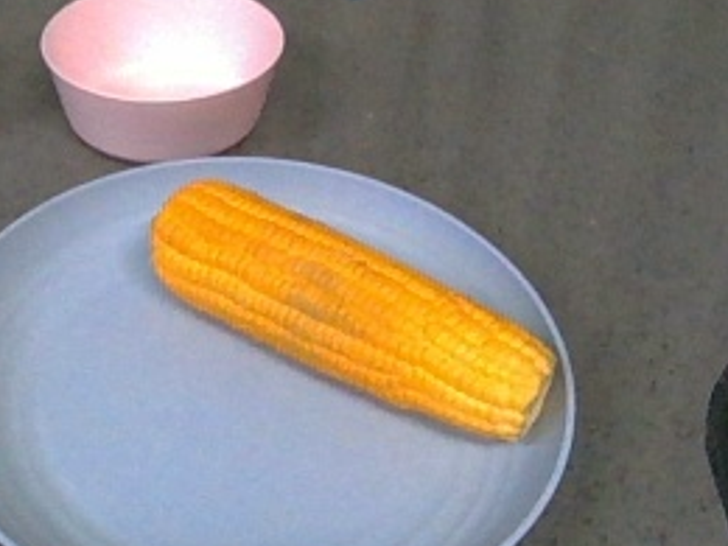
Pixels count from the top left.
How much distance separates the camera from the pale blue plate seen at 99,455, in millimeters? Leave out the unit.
385
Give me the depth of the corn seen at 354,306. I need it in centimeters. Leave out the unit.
40
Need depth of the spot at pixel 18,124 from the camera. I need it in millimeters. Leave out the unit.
553
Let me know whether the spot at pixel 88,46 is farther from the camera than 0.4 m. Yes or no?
Yes
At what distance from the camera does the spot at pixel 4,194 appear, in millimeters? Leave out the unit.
504
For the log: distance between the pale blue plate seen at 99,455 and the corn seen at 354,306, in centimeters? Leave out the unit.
10
